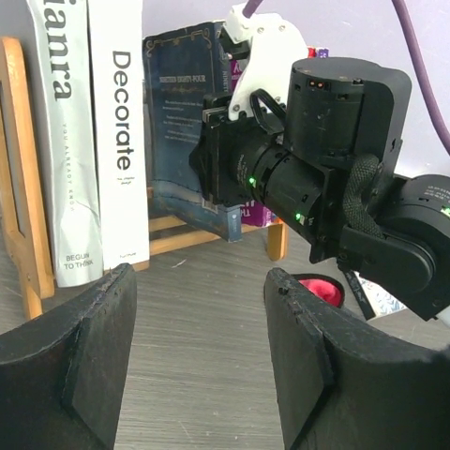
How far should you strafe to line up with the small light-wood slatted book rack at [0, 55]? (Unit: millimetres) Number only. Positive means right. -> -140
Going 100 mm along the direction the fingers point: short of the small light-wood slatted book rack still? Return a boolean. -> True
